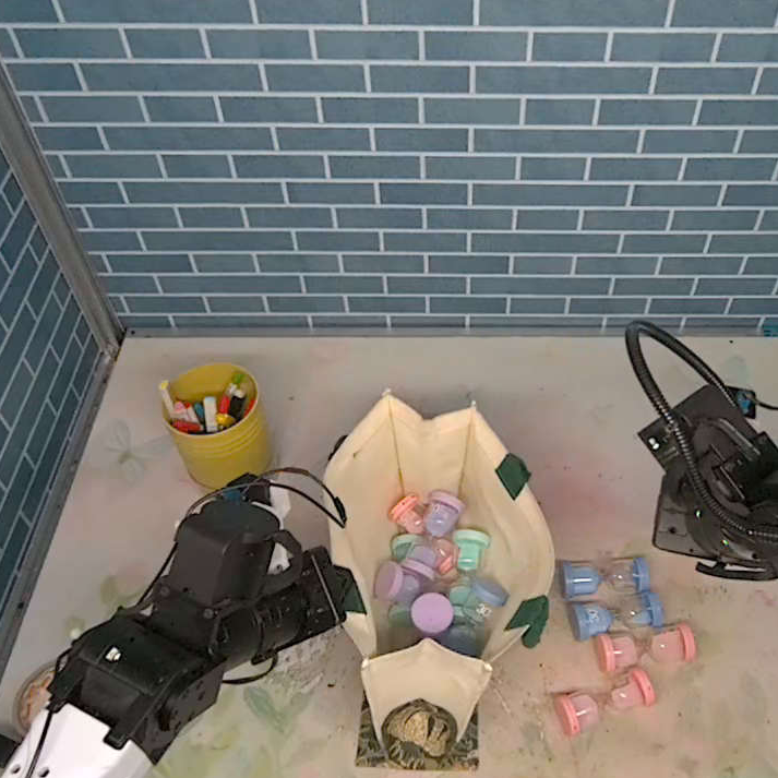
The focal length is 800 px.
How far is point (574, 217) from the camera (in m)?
1.113
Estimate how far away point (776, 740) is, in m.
0.857
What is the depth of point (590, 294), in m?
1.222
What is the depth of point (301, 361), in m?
1.196
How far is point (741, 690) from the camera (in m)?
0.891
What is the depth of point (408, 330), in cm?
128.0
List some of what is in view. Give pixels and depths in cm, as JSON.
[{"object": "teal hourglass", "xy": [471, 541], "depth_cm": 91.8}, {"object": "purple hourglass lying far", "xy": [446, 507], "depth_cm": 94.6}, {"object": "pink hourglass", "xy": [404, 511], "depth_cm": 96.1}, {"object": "purple hourglass standing upright", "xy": [431, 612], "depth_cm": 83.7}, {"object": "purple hourglass", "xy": [392, 579], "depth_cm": 87.4}, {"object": "pink hourglass", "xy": [672, 641], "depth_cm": 89.5}]
